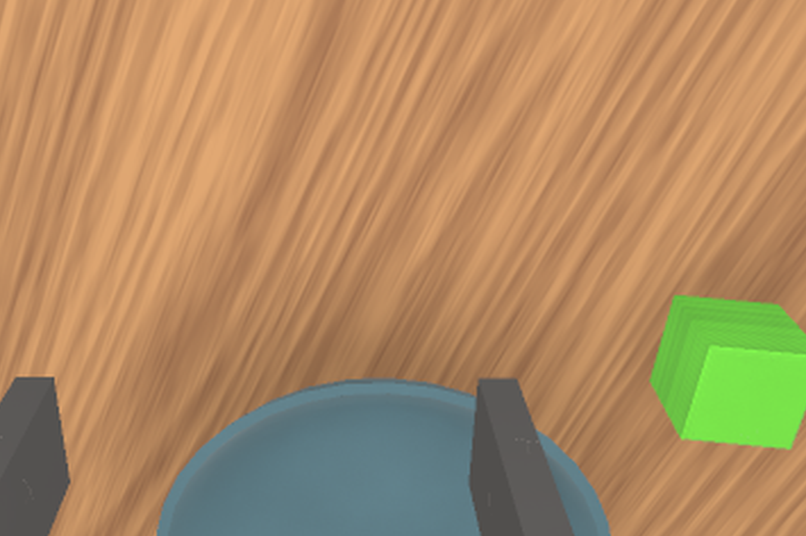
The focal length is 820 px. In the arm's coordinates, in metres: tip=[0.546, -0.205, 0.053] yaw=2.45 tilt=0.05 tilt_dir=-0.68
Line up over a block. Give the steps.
Block: at (734, 371)
Going straight down, the gripper lands at: (301, 239)
Offset right in the image: about 0.102 m
Offset up in the image: about -0.020 m
Image right, in the arm's axes = (cos(yaw), sin(yaw)) = (cos(2.45), sin(2.45)) = (-0.770, 0.638)
Image up, in the arm's axes = (-sin(yaw), cos(yaw)) = (-0.638, -0.770)
Move = offset right * image right + offset up * image up = 0.102 * (-0.770, 0.638) + (-0.020) * (-0.638, -0.770) = (-0.066, 0.080) m
Target = tip + move = (0.546, -0.205) + (-0.066, 0.080) = (0.480, -0.125) m
Distance to move = sqrt((-0.066)^2 + 0.080^2) = 0.104 m
Lined up before moving (within 0.02 m)? 0.104 >= 0.02, so no
